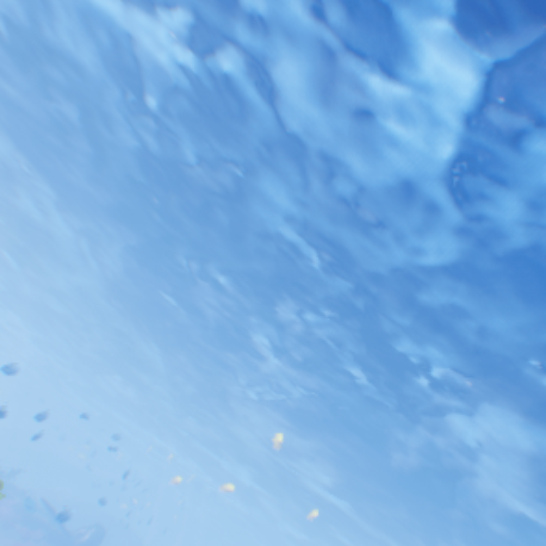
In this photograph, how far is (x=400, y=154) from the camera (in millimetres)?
12876

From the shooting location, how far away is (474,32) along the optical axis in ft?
33.3

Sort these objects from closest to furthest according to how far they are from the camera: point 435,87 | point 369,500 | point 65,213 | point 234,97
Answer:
point 435,87 → point 234,97 → point 65,213 → point 369,500

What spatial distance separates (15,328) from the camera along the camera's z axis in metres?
52.2

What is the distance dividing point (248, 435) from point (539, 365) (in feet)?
74.7

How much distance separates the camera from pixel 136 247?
2509 centimetres

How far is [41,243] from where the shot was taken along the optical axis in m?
32.1

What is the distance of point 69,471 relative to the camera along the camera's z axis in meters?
57.4

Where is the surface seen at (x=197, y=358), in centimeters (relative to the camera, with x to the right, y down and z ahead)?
(-364, 441, 3007)

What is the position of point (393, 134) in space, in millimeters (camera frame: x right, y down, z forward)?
(2566, -2804, 12662)

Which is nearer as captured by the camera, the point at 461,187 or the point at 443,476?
the point at 461,187

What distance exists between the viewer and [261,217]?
17895mm

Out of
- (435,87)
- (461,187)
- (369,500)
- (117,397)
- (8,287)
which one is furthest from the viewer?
(117,397)

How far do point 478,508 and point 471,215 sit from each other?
48.7 feet

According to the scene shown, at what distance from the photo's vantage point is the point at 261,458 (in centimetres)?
3595

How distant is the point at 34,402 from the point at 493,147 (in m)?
81.6

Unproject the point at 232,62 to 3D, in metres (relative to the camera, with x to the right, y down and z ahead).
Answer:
(-0.78, -4.58, 14.45)

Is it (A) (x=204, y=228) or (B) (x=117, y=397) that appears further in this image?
(B) (x=117, y=397)

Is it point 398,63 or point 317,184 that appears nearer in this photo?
point 398,63

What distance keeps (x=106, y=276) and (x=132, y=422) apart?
86.8 feet

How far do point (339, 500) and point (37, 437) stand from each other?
34.3 meters

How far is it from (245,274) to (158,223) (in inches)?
150

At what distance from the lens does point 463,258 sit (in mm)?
13598
